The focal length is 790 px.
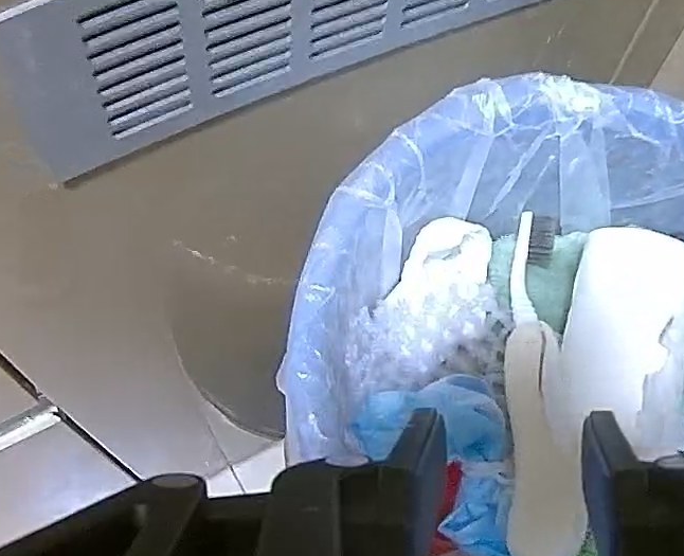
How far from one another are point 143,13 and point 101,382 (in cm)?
25.4

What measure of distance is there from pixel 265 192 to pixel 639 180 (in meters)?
0.169

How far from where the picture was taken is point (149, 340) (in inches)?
16.11

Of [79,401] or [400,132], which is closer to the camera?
[400,132]

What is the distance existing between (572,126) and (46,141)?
212mm

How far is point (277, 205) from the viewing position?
35.7 cm

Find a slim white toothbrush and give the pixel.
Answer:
(532, 414)

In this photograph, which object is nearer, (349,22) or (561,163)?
(349,22)

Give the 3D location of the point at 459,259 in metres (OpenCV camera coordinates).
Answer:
(0.049, -0.008, 0.328)

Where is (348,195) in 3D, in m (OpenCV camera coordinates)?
(0.002, -0.031, 0.298)

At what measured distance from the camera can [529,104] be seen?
31.5 cm

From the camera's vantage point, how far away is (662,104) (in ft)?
1.041

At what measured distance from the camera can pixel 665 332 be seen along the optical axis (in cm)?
27.7

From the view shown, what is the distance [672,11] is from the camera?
0.377 metres

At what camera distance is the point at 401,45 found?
295 mm

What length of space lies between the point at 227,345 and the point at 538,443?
9.44 inches

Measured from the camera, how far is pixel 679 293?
28.6 centimetres

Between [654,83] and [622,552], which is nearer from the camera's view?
[622,552]
